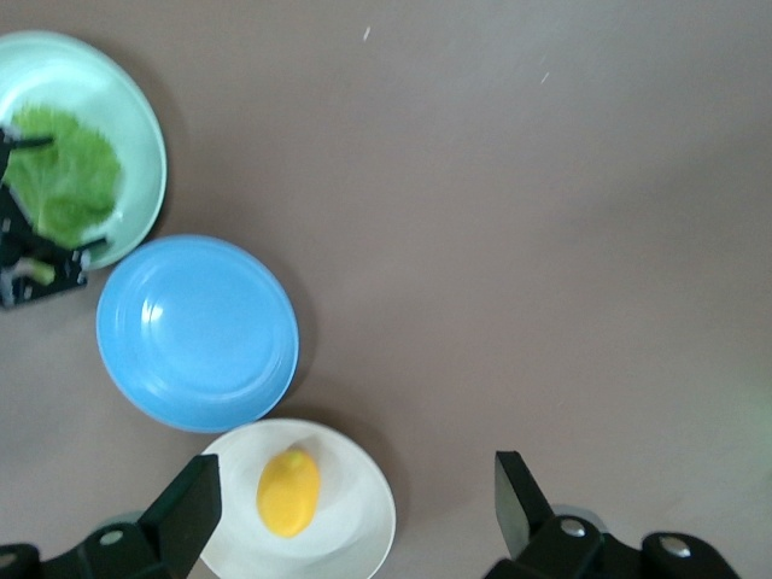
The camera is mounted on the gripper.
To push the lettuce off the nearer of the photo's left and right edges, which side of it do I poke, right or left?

right

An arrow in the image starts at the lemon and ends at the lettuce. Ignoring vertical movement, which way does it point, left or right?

left

